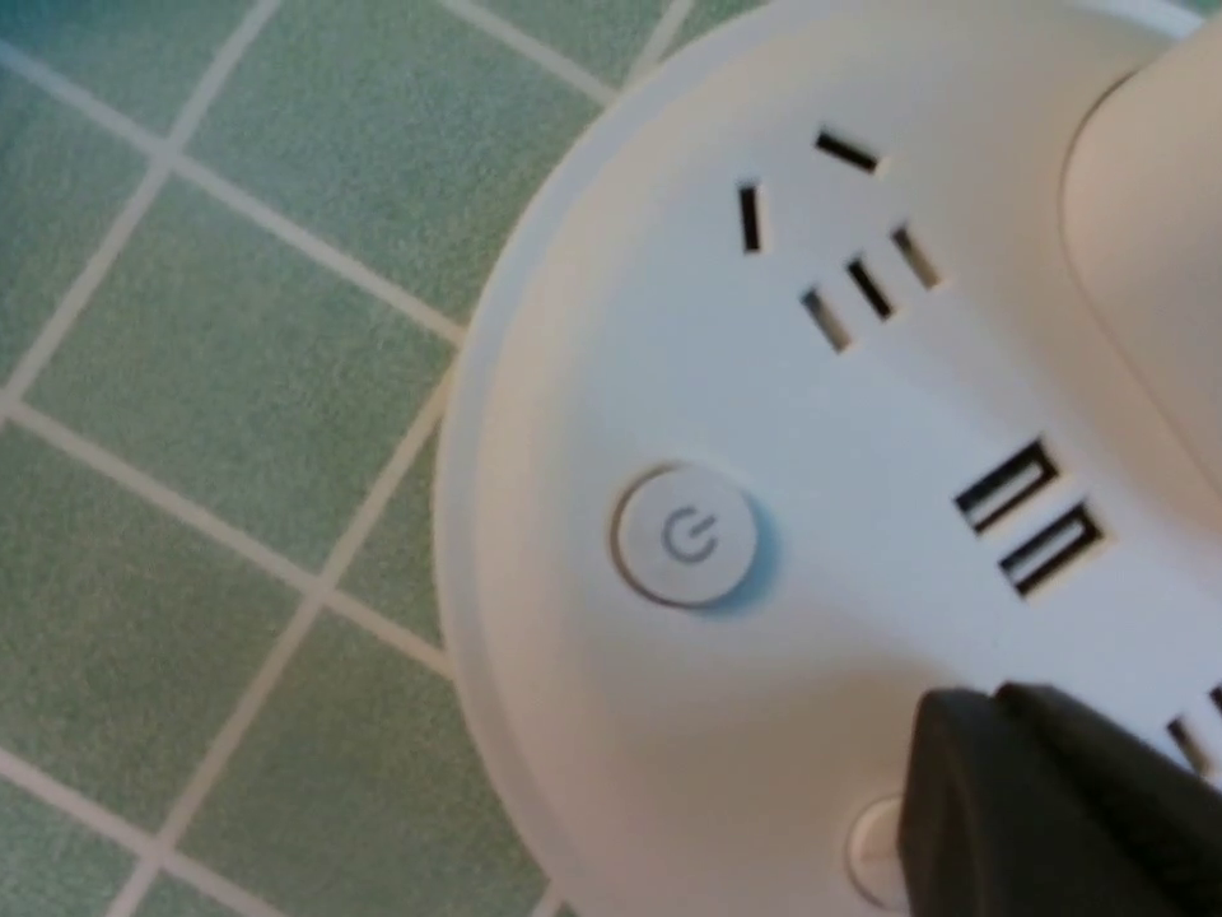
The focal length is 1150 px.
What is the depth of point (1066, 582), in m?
0.128
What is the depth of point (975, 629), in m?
0.127
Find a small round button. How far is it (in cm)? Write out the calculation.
Location: (682, 526)
Opposite edges: (614, 536), (756, 536)
Span in the image = 756 − 614 = 142 px
True span ≈ 1.6 cm
Distance from the camera = focal length × true span ÷ span in the image = 1150 × 1.6 ÷ 142 = 13.0 cm
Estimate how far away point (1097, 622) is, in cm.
12.8
